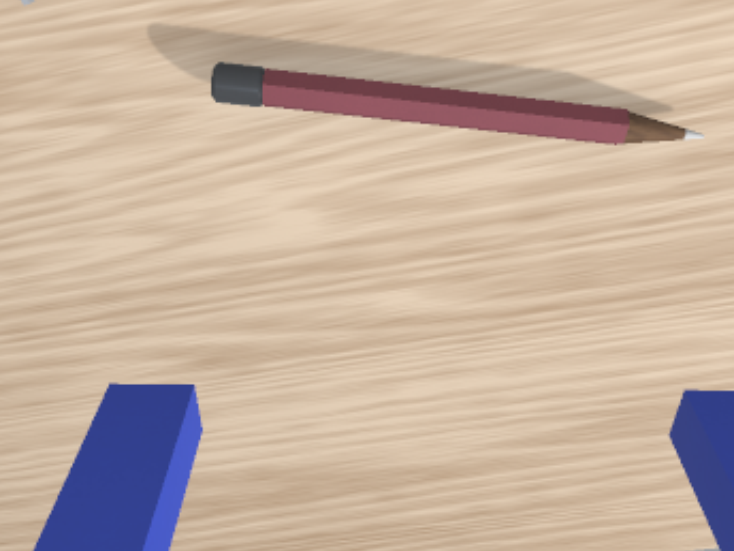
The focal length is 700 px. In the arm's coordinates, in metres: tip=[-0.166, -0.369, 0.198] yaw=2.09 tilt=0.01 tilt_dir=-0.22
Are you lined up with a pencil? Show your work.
Pencil: pixel (436, 105)
Spot straight below the gripper: (416, 129)
Gap right in the picture ≈ 0.005 m
Gap up in the picture ≈ 0.011 m
Picture right, in the arm's axes = (cos(yaw), sin(yaw)) = (cos(2.09), sin(2.09)) = (-0.496, 0.868)
Picture up, in the arm's axes = (-sin(yaw), cos(yaw)) = (-0.868, -0.496)
Move = gap right × picture right + gap up × picture up = 0.005 × (-0.496, 0.868) + 0.011 × (-0.868, -0.496) = (-0.012, -0.001) m
Target = tip + move = (-0.166, -0.369) + (-0.012, -0.001) = (-0.178, -0.370) m
Length of the move = √((-0.012)² + (-0.001)²) = 0.012 m
Lined up (within 0.02 m)? 0.012 < 0.02, so yes
